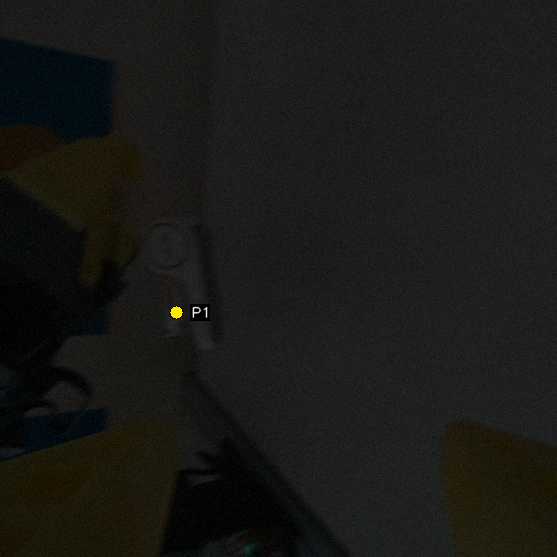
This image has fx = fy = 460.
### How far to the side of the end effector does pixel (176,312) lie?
0.06 m left

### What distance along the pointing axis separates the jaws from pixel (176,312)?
0.12 m

